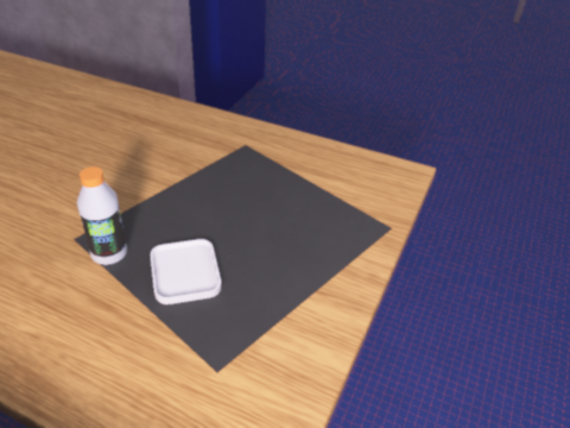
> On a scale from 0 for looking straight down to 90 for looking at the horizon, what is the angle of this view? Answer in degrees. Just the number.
49
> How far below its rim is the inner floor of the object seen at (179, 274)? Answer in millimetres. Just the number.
9
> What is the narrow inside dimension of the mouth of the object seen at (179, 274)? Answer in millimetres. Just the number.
88
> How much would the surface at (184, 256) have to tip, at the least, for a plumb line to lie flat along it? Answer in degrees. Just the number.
90
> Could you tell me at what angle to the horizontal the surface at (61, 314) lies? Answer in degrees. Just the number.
0
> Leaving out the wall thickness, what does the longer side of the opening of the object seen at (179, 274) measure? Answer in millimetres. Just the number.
103
